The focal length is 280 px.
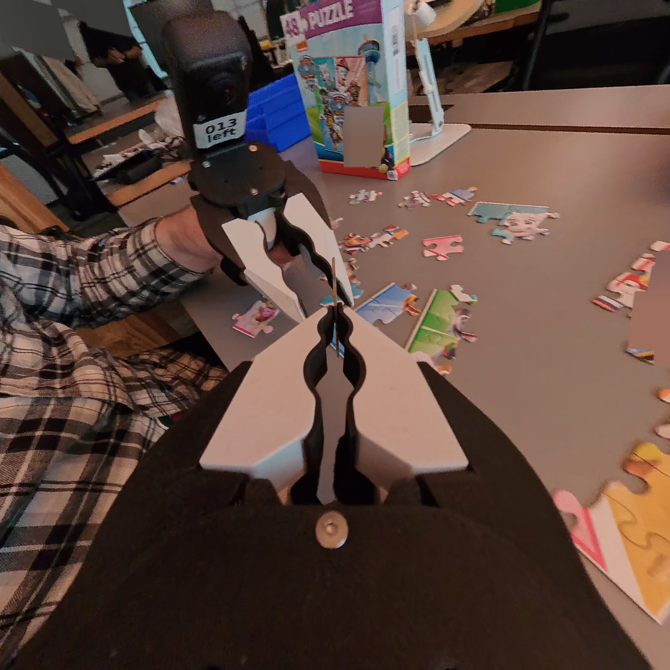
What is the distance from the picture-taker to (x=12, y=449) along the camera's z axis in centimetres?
17.1

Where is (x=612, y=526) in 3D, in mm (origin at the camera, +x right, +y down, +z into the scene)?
(143, 99, 145)

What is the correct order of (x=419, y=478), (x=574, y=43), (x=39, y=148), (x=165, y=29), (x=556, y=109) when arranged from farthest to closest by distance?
1. (x=39, y=148)
2. (x=574, y=43)
3. (x=556, y=109)
4. (x=165, y=29)
5. (x=419, y=478)

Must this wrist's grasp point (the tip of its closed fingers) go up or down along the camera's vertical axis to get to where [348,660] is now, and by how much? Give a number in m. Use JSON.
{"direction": "down", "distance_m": 0.057}

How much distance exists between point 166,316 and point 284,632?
1.79 m

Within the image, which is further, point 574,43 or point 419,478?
point 574,43

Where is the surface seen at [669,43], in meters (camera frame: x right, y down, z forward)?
(1.065, -0.929, 0.896)

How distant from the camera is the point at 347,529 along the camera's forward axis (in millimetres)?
51

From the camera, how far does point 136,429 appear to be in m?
0.24

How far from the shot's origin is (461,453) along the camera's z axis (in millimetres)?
67

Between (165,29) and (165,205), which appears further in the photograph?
(165,205)

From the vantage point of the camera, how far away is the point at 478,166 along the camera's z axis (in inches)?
16.28

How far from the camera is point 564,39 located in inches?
42.06

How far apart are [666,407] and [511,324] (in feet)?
0.32

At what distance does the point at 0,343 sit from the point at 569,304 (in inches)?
17.66

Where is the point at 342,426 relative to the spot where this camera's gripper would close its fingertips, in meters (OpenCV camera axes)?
(0.006, 0.085, 0.063)

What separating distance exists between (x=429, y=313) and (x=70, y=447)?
11.66 inches

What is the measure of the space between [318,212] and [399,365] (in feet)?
0.58

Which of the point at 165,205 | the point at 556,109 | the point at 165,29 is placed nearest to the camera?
the point at 165,29

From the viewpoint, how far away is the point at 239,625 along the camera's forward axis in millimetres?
39

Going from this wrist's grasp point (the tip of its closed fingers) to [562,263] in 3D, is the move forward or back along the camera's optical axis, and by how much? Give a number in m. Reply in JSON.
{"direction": "forward", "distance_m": 0.109}

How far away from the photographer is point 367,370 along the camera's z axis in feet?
0.30

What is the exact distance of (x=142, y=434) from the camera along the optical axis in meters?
0.24

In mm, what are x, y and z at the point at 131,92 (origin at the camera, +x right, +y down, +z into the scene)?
(-1537, -1833, 2126)

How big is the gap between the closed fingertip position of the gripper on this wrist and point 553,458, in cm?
16.0

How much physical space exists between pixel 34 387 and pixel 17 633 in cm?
14.0

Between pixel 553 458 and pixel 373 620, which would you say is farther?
pixel 553 458
